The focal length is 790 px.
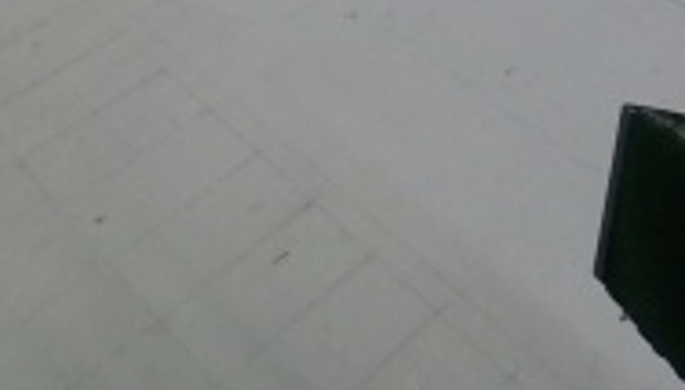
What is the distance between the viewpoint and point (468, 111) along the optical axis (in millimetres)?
215

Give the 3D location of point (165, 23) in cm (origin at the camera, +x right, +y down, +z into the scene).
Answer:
(-5.2, -5.0, 22.4)

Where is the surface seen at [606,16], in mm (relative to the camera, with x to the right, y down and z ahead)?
(75, -52, 241)

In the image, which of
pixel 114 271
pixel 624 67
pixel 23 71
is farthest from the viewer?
pixel 624 67

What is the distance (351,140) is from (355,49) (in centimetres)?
3.3

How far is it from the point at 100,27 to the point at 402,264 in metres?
0.111

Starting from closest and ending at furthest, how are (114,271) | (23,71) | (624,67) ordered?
(114,271), (23,71), (624,67)

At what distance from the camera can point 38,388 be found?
0.159m

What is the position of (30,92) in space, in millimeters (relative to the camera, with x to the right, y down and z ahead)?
(-85, -27, 204)

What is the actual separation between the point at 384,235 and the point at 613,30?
3.91 inches

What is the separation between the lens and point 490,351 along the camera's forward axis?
0.176 meters

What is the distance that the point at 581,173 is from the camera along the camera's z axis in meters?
0.205

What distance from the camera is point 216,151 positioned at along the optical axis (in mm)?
199

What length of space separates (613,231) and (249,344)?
0.285ft

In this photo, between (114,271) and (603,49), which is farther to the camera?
(603,49)

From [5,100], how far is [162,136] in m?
0.045

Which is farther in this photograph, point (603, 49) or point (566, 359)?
point (603, 49)

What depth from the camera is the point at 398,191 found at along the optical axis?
0.197 m

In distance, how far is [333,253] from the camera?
18.5cm

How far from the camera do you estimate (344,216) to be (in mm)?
192

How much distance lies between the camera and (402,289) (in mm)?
182
